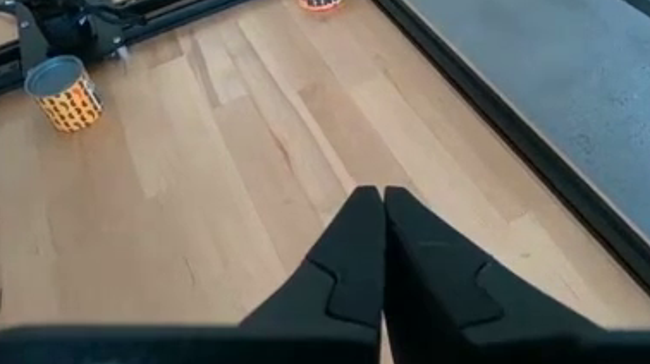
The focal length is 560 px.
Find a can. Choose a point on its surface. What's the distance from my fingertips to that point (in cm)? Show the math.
Where the fingertips would meet: at (377, 217), depth ≈ 10.9 cm
Can: at (59, 86), depth ≈ 59.5 cm
Forward = object depth − fingertip depth = 59.5 − 10.9 = 48.6 cm
Right of the fingertips ≈ -29.3 cm
Down from the fingertips ≈ -5.7 cm
Straight-line distance = √(forward² + right² + down²) = √(48.6² + (-29.3)² + (-5.7)²) = 57.0 cm
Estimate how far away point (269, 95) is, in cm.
62.4
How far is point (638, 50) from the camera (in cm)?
176.3
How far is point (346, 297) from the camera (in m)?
0.06
